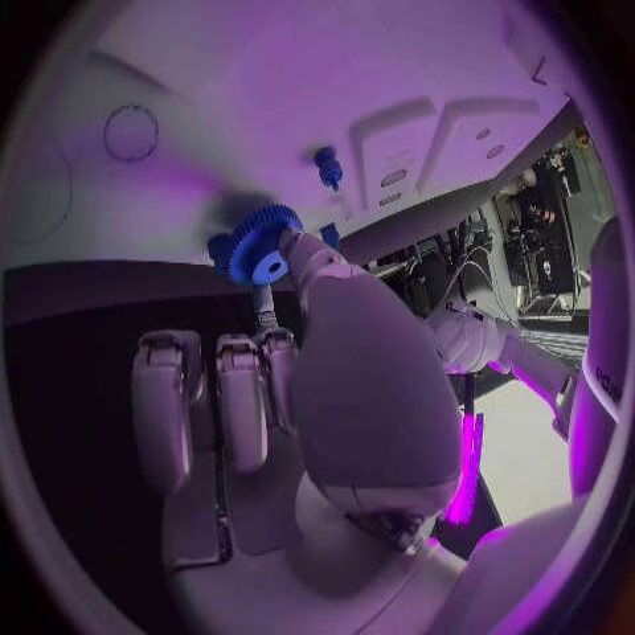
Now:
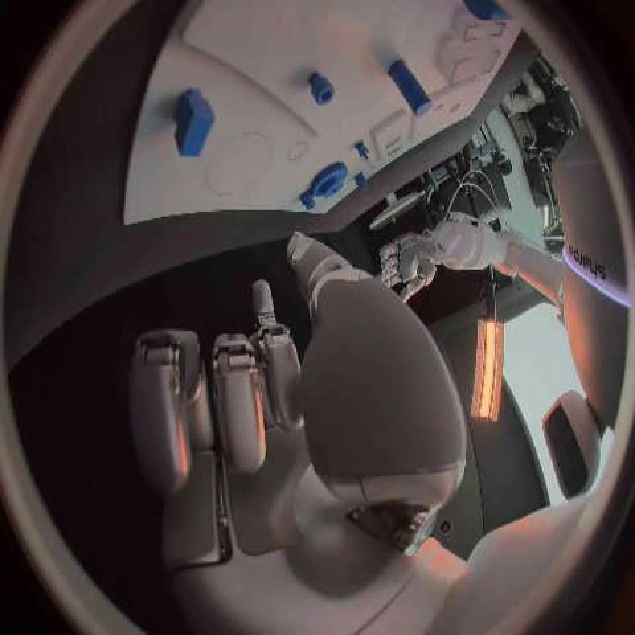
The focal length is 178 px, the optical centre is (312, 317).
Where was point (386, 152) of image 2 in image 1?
[380, 197]
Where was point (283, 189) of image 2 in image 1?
[161, 230]
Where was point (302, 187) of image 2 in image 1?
[207, 228]
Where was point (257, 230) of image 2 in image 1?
[160, 283]
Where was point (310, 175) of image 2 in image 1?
[215, 206]
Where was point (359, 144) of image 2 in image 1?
[324, 156]
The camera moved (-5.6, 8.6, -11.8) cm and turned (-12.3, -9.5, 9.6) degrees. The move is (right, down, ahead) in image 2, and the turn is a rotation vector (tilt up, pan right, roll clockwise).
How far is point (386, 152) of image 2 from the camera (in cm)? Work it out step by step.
Same point in image 1: (380, 197)
Lens distortion: too large to triangulate
Depth ≈ 23.4 cm
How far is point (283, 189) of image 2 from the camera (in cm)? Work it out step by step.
Same point in image 1: (161, 230)
Lens distortion: too large to triangulate
Depth ≈ 21.2 cm
